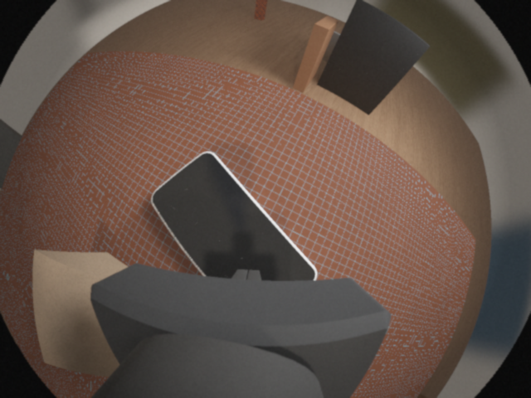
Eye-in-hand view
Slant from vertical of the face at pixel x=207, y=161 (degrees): 90°
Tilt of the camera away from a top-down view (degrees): 16°
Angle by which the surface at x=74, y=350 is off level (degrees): 44°
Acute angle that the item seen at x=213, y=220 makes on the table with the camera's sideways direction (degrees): 48°
